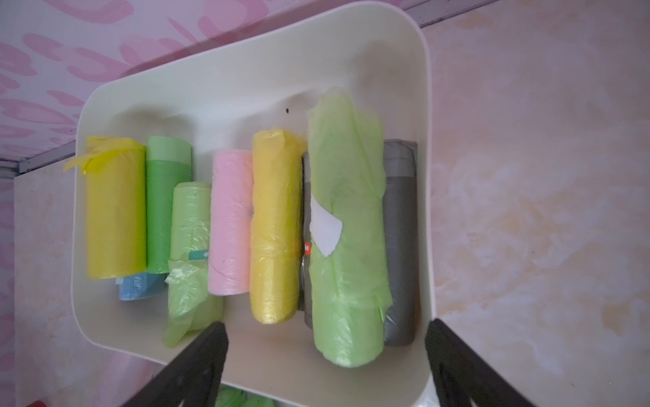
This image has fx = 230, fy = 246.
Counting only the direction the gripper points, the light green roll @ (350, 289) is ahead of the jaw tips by 1.6 inches.
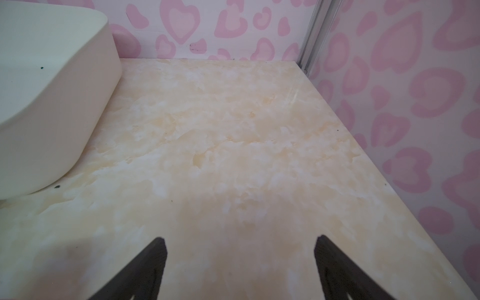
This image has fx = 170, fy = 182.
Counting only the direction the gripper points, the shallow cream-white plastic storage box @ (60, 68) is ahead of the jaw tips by 4.2 inches.
